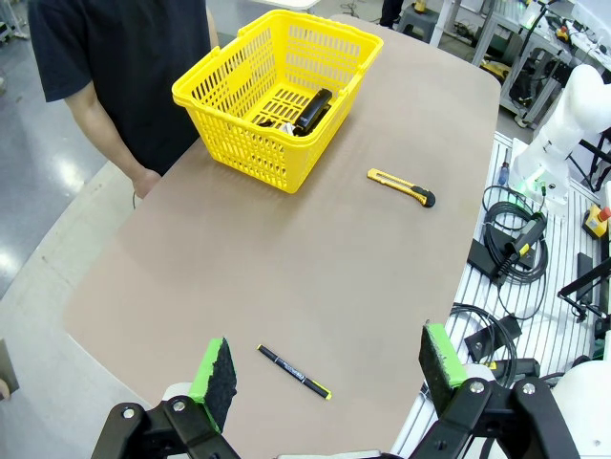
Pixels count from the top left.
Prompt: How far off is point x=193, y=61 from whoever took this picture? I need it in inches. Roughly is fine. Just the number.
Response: 27

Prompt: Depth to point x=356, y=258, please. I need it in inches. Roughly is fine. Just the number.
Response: 23

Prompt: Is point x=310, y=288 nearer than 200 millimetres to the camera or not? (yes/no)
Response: No.

